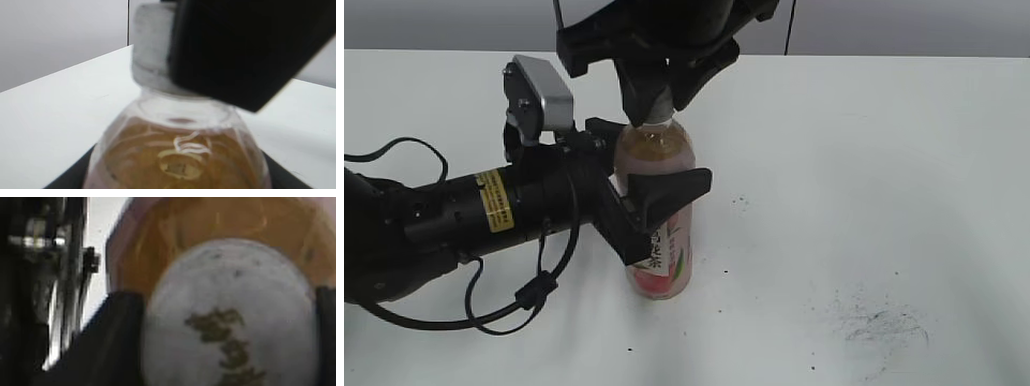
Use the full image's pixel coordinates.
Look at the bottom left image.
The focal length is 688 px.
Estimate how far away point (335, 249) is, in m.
0.151
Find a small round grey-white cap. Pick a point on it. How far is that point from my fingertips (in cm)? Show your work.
Where the fingertips would meet: at (232, 343), depth: about 12.1 cm
Small round grey-white cap: at (232, 340), depth: about 10.5 cm
Forward = object depth - fingertip depth = 10.5 - 12.1 = -1.6 cm
Right of the fingertips: about 0.0 cm
Down from the fingertips: about -0.4 cm
Straight-line distance = sqrt(forward^2 + right^2 + down^2) = sqrt((-1.6)^2 + 0.0^2 + (-0.4)^2) = 1.6 cm
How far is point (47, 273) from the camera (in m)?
0.165
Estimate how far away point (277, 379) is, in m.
0.106
